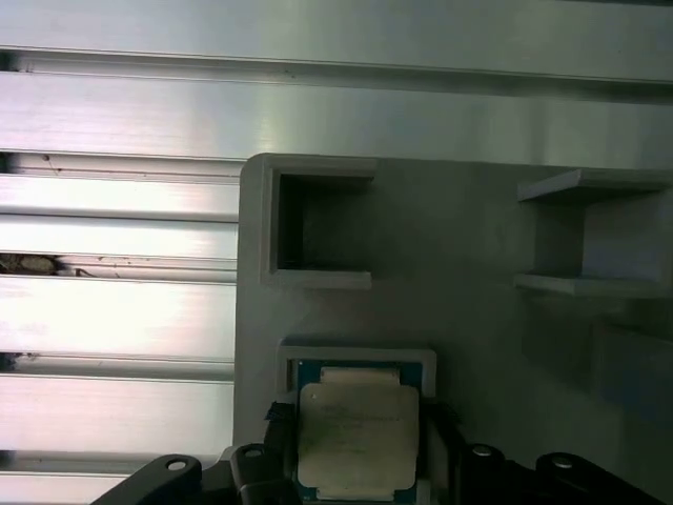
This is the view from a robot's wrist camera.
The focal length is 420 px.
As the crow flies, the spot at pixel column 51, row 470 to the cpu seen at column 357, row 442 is 12.9 centimetres.
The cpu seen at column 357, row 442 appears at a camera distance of 14.1 centimetres.
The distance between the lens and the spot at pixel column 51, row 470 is 16.8 centimetres.
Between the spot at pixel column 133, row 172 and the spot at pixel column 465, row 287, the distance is 13.9 centimetres.
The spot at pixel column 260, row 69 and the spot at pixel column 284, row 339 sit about 10.6 centimetres from each other.
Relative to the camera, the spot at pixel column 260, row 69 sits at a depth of 16.3 centimetres.
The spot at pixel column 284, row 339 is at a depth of 16.0 centimetres.
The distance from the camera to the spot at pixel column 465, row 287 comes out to 16.1 centimetres.
